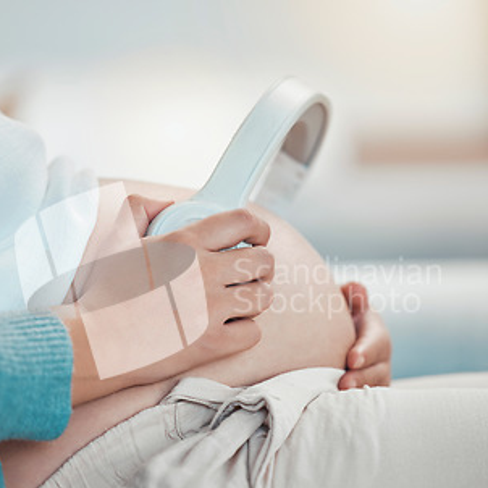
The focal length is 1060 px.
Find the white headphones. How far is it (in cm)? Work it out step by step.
Pixel: (259, 155)
Opposite edges: (151, 235), (323, 96)
Size in pixels = sqrt((323 - 151)^2 + (235 - 96)^2) = 221 px
Actual size ≈ 18.0 cm
Depth = focal length * actual size / size in pixels = 1060 * 18.0 / 221 = 86.3 cm
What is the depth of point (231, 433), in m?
0.798
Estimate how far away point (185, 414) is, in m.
0.827
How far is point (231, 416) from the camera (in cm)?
81.6
